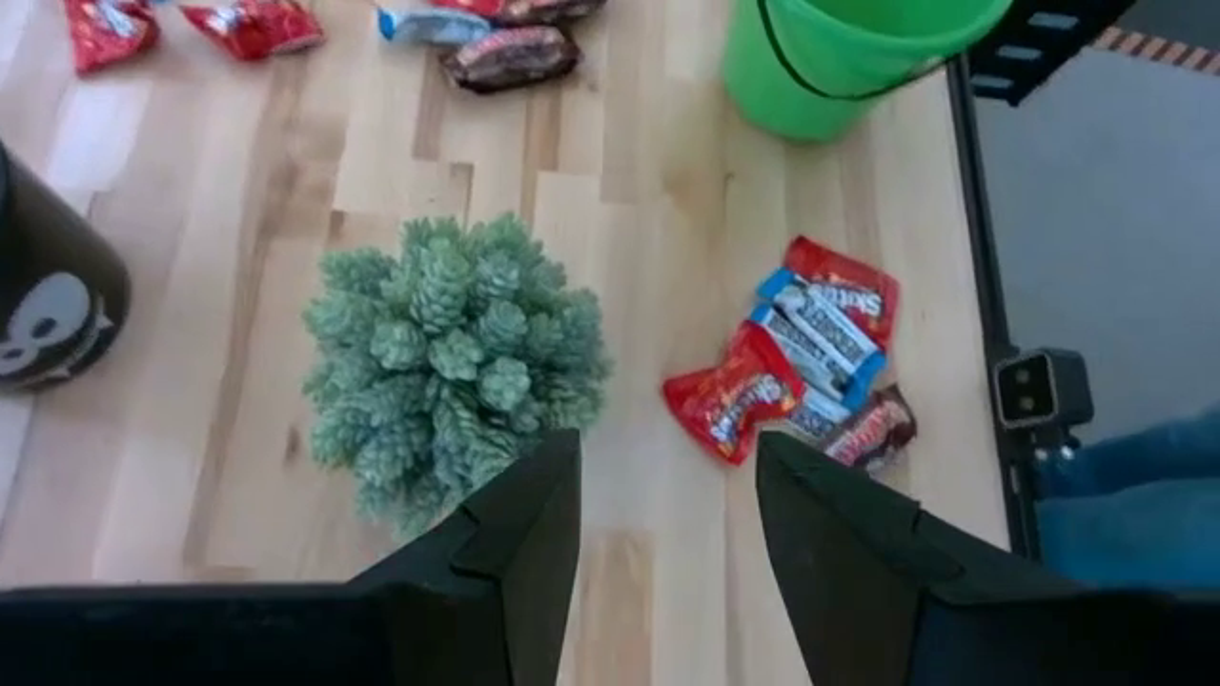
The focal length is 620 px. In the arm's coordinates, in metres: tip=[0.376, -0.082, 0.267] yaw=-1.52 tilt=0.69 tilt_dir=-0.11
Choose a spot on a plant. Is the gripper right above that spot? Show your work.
Plant: at (454, 363)
Spot straight below the gripper: (574, 530)
Error right in the image ≈ -0.058 m
Error up in the image ≈ 0.057 m
Image right, in the arm's axes = (cos(yaw), sin(yaw)) = (cos(-1.52), sin(-1.52)) = (0.051, -0.999)
Image up, in the arm's axes = (-sin(yaw), cos(yaw)) = (0.999, 0.051)
Move = error right × image right + error up × image up = -0.058 × (0.051, -0.999) + 0.057 × (0.999, 0.051) = (0.054, 0.061) m
New position = tip + move = (0.376, -0.082) + (0.054, 0.061) = (0.430, -0.021) m
Distance to move = √(0.054² + 0.061²) = 0.081 m
Lined up (within 0.02 m)? 0.081 ≥ 0.02, so no
